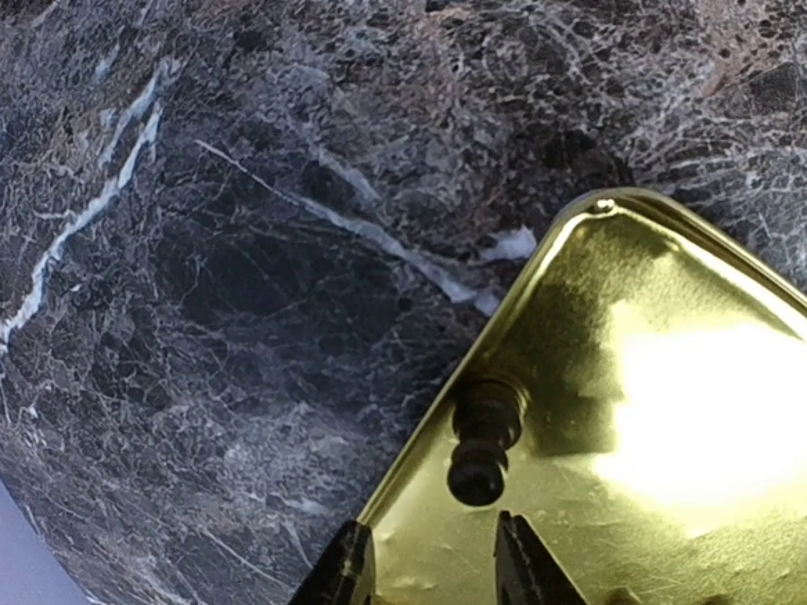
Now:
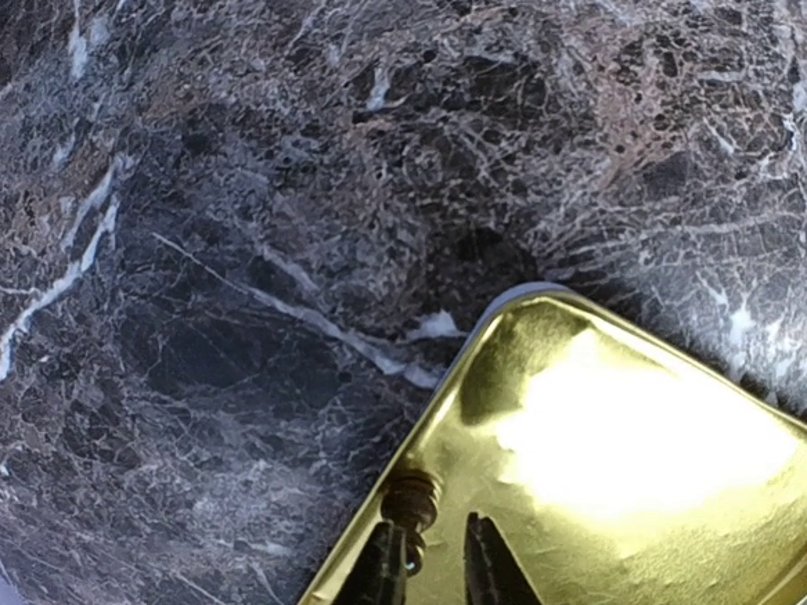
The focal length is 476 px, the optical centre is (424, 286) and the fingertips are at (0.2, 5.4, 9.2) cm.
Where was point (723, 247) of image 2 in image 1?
out of view
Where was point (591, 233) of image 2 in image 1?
[695, 145]
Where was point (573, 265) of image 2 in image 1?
[674, 181]
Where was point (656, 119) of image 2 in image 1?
[762, 25]
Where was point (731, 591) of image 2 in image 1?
[802, 584]
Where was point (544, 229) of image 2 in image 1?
[643, 136]
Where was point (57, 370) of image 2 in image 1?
[88, 300]
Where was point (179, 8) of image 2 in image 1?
out of view
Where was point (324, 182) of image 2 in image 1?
[392, 75]
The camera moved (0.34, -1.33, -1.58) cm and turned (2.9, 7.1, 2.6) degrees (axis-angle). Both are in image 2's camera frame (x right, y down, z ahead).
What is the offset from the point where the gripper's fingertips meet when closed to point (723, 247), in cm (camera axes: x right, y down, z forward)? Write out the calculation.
Match in image 1: out of view, so can't triangulate
Estimated depth ≈ 10.0 cm
Right of the camera ≈ 7.3 cm
Down from the camera ≈ -1.0 cm
Offset = (right, down, depth) - fingertips = (7.3, -1.0, 10.0) - (0.2, 5.4, 9.2) = (7.1, -6.4, 0.8) cm
Is that point where the fingertips would close? no
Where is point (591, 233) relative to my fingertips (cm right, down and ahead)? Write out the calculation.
Match in image 1: (695, 145)
Lens distortion: too large to triangulate
Estimated depth ≈ 10.2 cm
Right of the camera ≈ 3.8 cm
Down from the camera ≈ -1.2 cm
Offset = (right, down, depth) - fingertips = (3.8, -1.2, 10.2) - (0.2, 5.4, 9.2) = (3.6, -6.6, 1.0) cm
Is that point where the fingertips would close? no
